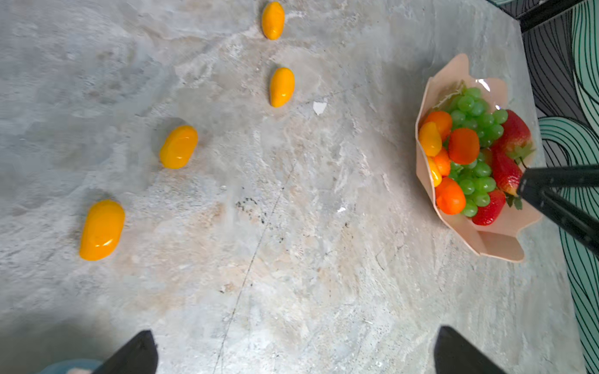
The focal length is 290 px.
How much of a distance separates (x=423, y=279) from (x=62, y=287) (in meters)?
0.362

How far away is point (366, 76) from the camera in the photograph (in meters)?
0.377

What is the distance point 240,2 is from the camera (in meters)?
0.301

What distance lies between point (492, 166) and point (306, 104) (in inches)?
10.47

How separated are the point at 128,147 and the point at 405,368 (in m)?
0.351

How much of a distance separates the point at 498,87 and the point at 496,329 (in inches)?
12.76

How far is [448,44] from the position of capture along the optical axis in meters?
0.486

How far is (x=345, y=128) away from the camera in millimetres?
346

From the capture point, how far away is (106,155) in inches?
8.79

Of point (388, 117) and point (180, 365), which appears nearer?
point (180, 365)

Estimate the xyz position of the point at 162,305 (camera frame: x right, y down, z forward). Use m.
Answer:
(-0.106, 0.085, 0.228)

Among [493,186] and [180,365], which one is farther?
[493,186]

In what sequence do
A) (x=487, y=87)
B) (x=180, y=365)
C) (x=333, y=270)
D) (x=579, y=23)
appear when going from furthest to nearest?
(x=579, y=23) → (x=487, y=87) → (x=333, y=270) → (x=180, y=365)

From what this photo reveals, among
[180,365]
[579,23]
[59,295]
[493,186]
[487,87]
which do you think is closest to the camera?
[59,295]

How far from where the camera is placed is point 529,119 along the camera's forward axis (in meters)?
0.581

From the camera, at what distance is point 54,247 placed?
20.1 cm

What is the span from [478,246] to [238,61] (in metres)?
0.340

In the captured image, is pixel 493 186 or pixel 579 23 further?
pixel 579 23

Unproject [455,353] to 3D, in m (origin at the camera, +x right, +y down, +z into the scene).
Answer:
(0.044, 0.044, 0.085)

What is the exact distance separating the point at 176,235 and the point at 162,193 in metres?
0.035

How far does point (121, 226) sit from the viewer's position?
207mm

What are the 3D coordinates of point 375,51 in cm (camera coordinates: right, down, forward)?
(10.3, -17.4, 39.2)

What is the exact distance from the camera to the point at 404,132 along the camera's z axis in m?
0.395
